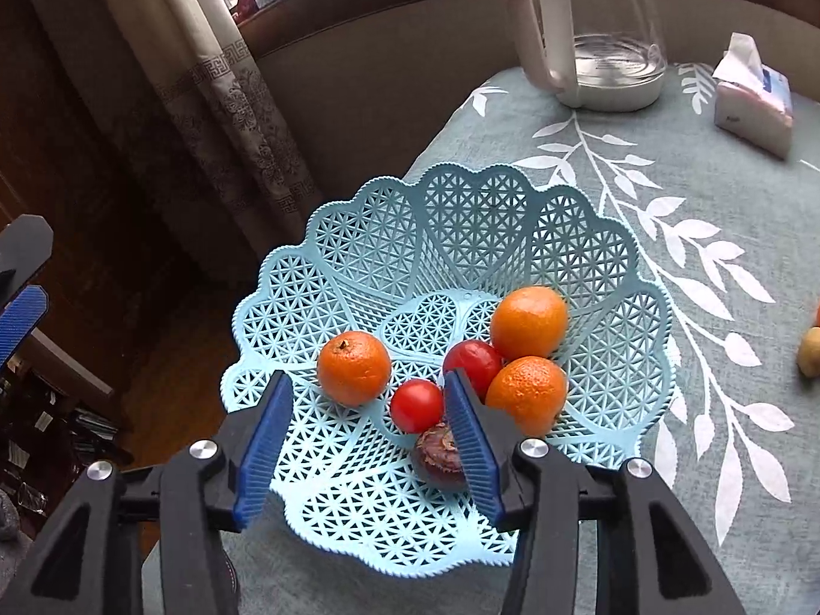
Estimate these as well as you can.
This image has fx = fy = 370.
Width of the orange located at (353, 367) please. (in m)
0.039

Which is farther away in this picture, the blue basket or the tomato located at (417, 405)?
blue basket

